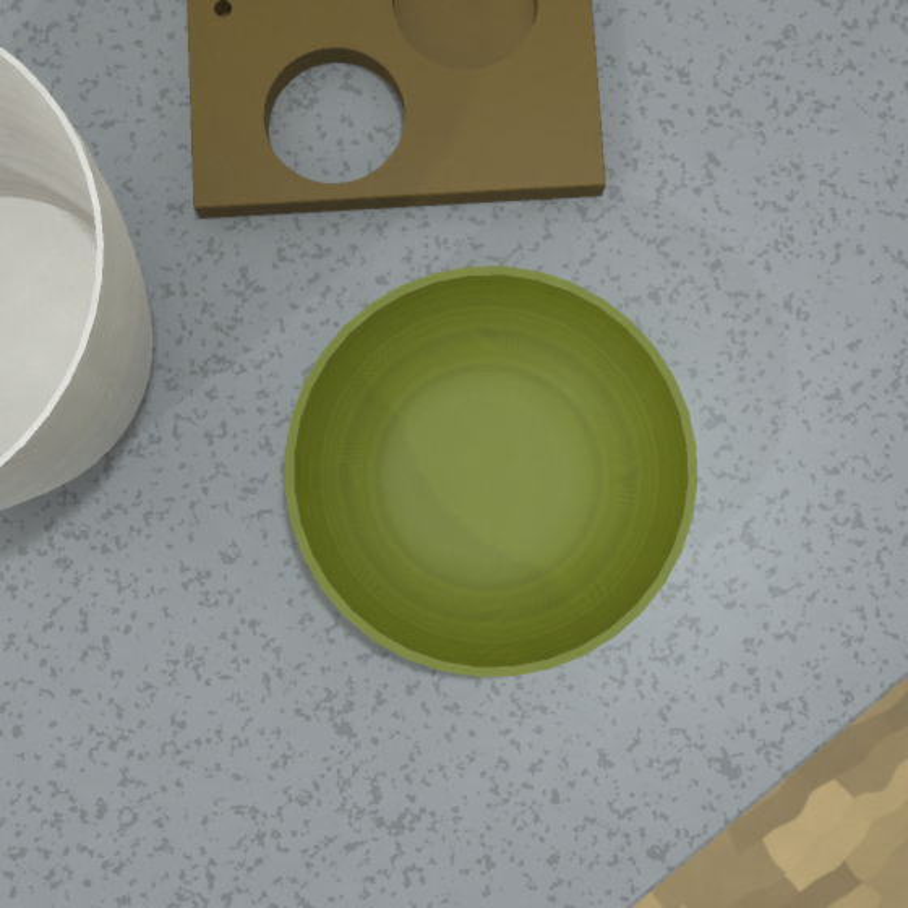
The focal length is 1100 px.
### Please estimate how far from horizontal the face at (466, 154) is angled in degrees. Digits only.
0

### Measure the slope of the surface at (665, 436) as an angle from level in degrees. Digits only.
63

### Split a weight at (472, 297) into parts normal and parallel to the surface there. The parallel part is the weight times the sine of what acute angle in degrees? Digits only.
62

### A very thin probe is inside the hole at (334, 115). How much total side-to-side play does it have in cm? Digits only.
5.0

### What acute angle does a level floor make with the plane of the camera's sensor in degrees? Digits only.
6

